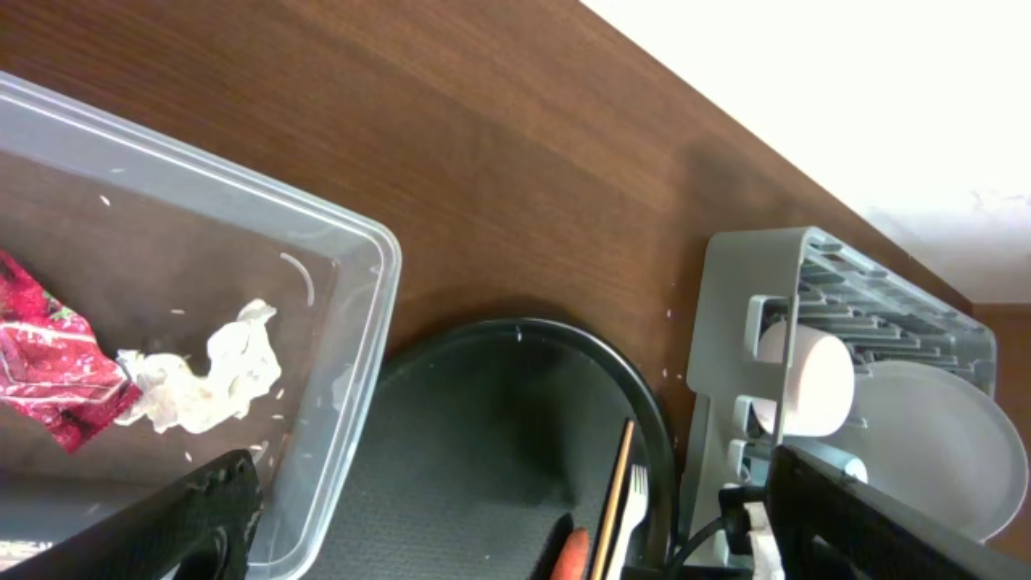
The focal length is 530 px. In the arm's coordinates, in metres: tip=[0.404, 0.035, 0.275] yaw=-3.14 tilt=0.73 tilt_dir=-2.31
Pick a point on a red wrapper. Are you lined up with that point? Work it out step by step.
Red wrapper: pixel (66, 385)
Spot straight below the gripper: (289, 362)
Offset right in the picture ≈ -0.110 m
Offset up in the picture ≈ -0.008 m
Picture right, in the arm's axes = (cos(yaw), sin(yaw)) = (cos(-3.14), sin(-3.14)) = (-1.000, -0.002)
Picture up, in the arm's axes = (-sin(yaw), cos(yaw)) = (0.002, -1.000)
Move = offset right · picture right + offset up · picture up = -0.110 · (-1.000, -0.002) + (-0.008) · (0.002, -1.000) = (0.110, 0.008) m
Target = tip + move = (0.404, 0.035) + (0.110, 0.008) = (0.514, 0.043) m
Distance to move = √(0.110² + 0.008²) = 0.110 m
Lined up (within 0.02 m)? 0.110 ≥ 0.02, so no
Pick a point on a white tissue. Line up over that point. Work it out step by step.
White tissue: pixel (187, 400)
Spot straight below the gripper: (289, 362)
Offset right in the picture ≈ -0.056 m
Offset up in the picture ≈ -0.018 m
Picture right, in the arm's axes = (cos(yaw), sin(yaw)) = (cos(-3.14), sin(-3.14)) = (-1.000, -0.002)
Picture up, in the arm's axes = (-sin(yaw), cos(yaw)) = (0.002, -1.000)
Move = offset right · picture right + offset up · picture up = -0.056 · (-1.000, -0.002) + (-0.018) · (0.002, -1.000) = (0.056, 0.018) m
Target = tip + move = (0.404, 0.035) + (0.056, 0.018) = (0.460, 0.053) m
Distance to move = √(0.056² + 0.018²) = 0.059 m
Already lined up (within 0.02 m)? 0.059 ≥ 0.02, so no
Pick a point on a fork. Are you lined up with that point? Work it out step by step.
Fork: pixel (635, 508)
Spot straight below the gripper: (289, 362)
Offset right in the picture ≈ 0.298 m
Offset up in the picture ≈ -0.141 m
Picture right, in the arm's axes = (cos(yaw), sin(yaw)) = (cos(-3.14), sin(-3.14)) = (-1.000, -0.002)
Picture up, in the arm's axes = (-sin(yaw), cos(yaw)) = (0.002, -1.000)
Move = offset right · picture right + offset up · picture up = 0.298 · (-1.000, -0.002) + (-0.141) · (0.002, -1.000) = (-0.298, 0.140) m
Target = tip + move = (0.404, 0.035) + (-0.298, 0.140) = (0.106, 0.175) m
Distance to move = √((-0.298)² + 0.140²) = 0.329 m
Lined up (within 0.02 m)? 0.329 ≥ 0.02, so no
